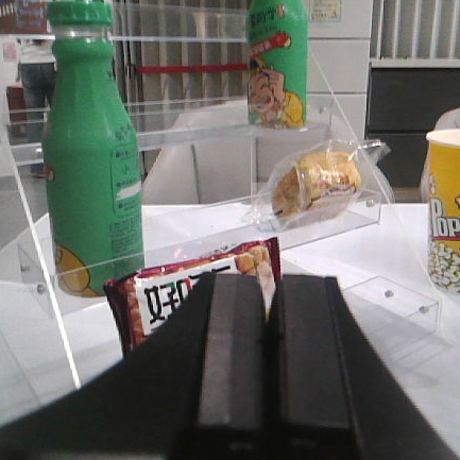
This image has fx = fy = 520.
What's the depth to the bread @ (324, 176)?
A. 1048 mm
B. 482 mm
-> B
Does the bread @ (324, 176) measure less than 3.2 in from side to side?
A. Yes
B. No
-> A
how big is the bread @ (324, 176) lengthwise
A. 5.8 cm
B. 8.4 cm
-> B
